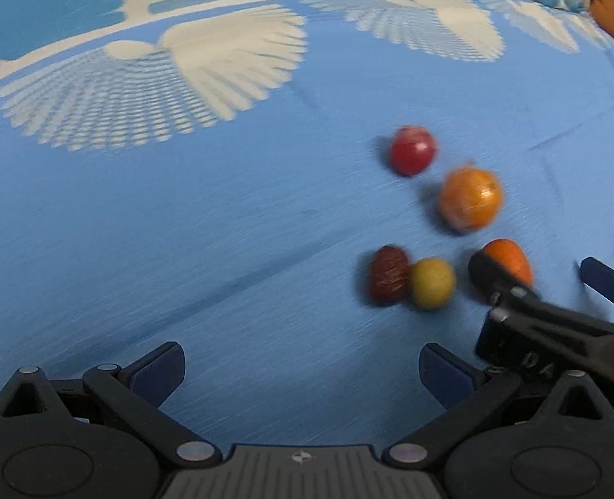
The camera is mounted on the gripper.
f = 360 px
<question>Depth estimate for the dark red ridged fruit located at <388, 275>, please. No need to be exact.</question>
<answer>about 7in</answer>
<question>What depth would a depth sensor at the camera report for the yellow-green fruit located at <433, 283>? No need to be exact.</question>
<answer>about 7in</answer>
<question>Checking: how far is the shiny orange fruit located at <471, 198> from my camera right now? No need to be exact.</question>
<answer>about 7in</answer>
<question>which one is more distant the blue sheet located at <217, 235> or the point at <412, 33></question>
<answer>the point at <412, 33></answer>
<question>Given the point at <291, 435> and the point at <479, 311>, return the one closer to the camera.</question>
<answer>the point at <291, 435></answer>
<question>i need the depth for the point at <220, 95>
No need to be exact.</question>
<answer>about 9in</answer>
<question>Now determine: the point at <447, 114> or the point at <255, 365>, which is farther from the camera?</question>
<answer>the point at <447, 114></answer>
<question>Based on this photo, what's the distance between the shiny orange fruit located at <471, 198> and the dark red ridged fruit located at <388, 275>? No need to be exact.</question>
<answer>about 3in</answer>
